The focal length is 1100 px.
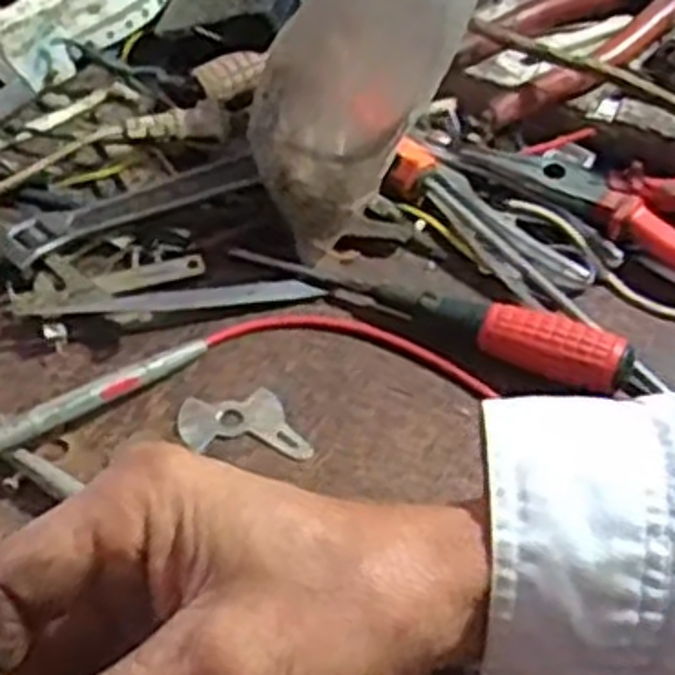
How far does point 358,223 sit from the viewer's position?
1.538 ft

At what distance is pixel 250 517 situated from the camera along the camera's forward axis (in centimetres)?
27.7

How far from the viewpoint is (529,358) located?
0.419 meters

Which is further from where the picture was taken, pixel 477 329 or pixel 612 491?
pixel 477 329

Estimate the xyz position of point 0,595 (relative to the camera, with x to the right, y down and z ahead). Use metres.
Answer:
(-0.082, 0.063, 0.271)

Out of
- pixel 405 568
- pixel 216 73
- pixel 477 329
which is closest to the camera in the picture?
pixel 405 568

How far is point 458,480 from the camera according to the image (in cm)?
39.5

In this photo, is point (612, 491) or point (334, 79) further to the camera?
point (334, 79)

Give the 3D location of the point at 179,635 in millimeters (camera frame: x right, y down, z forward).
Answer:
(-38, 73, 266)

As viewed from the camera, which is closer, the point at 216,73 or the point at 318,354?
the point at 318,354

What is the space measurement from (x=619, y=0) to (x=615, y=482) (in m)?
0.319

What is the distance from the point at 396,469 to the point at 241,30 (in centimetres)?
23.8

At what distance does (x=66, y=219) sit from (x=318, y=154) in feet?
0.356

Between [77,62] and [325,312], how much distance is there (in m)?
0.201

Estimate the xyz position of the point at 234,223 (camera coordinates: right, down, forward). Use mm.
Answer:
(-43, -47, 469)

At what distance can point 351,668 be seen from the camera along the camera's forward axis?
26.6 centimetres

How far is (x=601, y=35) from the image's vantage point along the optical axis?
21.22 inches

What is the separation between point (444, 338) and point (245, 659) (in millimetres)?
198

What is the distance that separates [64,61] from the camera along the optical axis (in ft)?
1.789

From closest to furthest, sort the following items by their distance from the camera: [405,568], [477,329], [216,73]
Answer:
1. [405,568]
2. [477,329]
3. [216,73]

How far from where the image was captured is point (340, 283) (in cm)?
45.5

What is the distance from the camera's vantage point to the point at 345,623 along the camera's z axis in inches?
10.48

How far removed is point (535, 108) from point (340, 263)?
11.2cm
